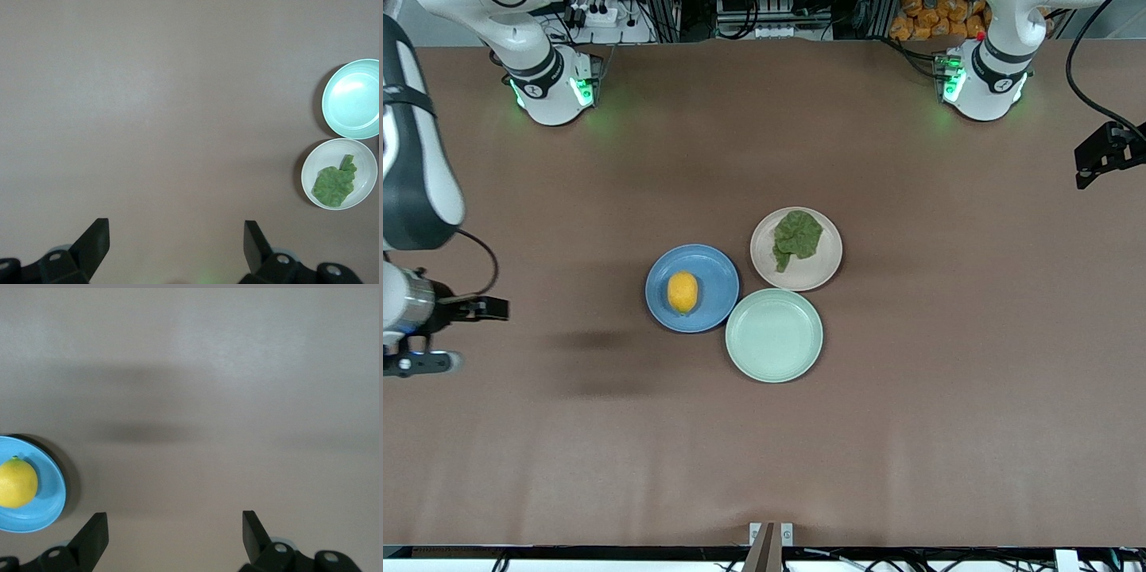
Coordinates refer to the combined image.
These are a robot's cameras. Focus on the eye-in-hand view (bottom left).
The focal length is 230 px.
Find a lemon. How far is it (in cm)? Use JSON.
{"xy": [17, 482], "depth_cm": 38.5}
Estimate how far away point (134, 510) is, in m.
0.46
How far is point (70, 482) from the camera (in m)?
0.45
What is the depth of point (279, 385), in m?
0.39
